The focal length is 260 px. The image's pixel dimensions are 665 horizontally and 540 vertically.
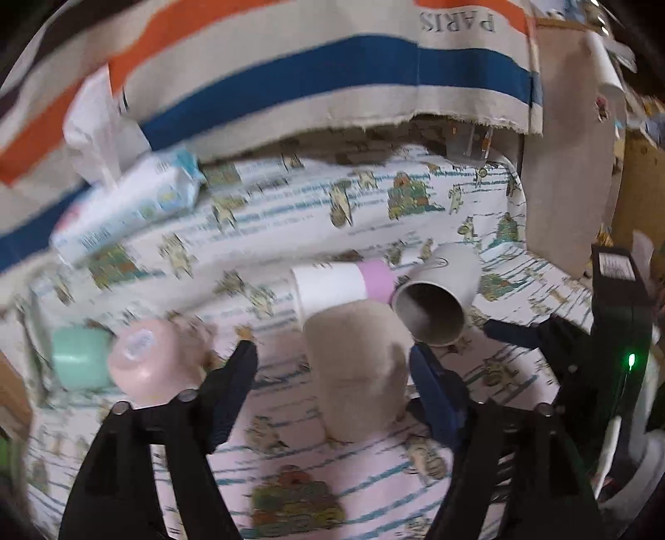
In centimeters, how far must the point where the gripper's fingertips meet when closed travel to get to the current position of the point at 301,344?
15.7

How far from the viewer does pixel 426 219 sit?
35.3 cm

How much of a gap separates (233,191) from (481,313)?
0.341 meters

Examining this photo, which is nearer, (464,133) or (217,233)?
(217,233)

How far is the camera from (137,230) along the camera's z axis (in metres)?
0.213

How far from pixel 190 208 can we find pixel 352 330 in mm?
212

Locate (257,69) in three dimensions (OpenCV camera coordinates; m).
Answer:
(-0.085, -0.238, 0.212)

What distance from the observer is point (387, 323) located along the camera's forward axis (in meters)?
0.158

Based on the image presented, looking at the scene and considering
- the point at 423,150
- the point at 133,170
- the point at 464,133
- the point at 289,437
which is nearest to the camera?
the point at 289,437

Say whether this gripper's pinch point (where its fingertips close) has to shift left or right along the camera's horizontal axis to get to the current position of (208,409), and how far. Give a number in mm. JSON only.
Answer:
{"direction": "left", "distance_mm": 39}

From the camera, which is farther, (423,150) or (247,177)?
(423,150)

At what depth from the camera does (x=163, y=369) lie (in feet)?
0.525

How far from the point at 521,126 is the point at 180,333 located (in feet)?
1.665

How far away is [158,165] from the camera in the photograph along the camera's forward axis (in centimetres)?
20.3

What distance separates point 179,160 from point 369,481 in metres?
0.366

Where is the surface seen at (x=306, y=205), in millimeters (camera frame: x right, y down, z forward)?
(-28, -80, 277)

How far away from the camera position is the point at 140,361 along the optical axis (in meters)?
0.154

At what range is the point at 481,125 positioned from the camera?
0.948 ft

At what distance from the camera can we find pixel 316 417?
0.206 metres

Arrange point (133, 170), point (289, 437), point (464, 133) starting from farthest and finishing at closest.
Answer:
point (464, 133) > point (133, 170) > point (289, 437)

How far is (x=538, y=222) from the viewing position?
0.377m

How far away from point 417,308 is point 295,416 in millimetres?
183

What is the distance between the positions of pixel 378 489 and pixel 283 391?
0.427 ft

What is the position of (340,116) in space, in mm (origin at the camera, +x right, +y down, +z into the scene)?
(10, -178, 242)

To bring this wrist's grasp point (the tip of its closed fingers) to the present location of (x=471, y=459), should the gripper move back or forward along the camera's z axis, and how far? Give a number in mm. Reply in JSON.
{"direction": "back", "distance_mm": 82}

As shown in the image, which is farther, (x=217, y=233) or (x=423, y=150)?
(x=423, y=150)

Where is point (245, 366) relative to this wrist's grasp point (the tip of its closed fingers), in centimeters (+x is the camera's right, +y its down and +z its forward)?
(-3.4, 0.1, -3.7)
